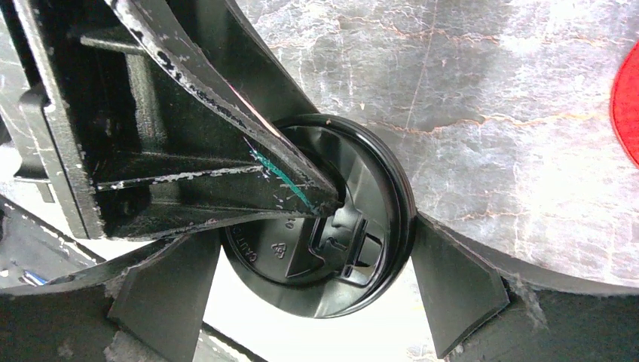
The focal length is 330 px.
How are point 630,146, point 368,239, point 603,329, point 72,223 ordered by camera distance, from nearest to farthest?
point 603,329
point 72,223
point 368,239
point 630,146

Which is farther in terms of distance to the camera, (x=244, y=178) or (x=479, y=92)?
(x=479, y=92)

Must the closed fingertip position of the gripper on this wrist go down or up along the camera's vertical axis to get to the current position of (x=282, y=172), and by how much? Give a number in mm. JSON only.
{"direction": "up", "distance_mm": 20}

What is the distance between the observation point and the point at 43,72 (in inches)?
2.68

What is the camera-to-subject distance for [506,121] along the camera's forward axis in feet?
0.64

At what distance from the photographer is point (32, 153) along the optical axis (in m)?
0.10

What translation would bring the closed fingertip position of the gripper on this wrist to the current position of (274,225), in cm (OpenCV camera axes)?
(-1.6, 0.1, -1.5)

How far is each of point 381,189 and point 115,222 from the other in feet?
0.29

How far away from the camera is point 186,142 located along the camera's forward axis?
10.1cm

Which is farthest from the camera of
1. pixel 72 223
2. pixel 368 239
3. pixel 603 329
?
pixel 368 239

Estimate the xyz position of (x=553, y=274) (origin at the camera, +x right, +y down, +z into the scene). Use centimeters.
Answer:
(5.7, 2.2, 7.8)

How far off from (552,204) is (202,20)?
0.21 m

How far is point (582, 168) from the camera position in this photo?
0.18 meters

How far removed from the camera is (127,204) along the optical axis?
106 mm

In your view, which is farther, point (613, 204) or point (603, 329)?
point (613, 204)

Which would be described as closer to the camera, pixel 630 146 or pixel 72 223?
pixel 72 223

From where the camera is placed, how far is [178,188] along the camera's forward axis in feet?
0.37

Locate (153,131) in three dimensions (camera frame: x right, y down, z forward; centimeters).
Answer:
(-4.9, -1.5, 9.6)

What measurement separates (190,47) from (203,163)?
35 millimetres

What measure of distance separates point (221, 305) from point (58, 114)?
0.24 metres

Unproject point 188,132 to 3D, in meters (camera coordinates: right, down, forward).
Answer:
(-0.039, -0.015, 0.098)

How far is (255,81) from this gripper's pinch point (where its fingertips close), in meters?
0.07

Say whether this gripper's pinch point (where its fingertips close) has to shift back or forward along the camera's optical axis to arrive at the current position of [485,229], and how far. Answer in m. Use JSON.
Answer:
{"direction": "forward", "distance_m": 0.052}

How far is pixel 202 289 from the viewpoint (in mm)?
123

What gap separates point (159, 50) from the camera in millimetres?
72

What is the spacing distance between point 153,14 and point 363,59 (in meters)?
0.17
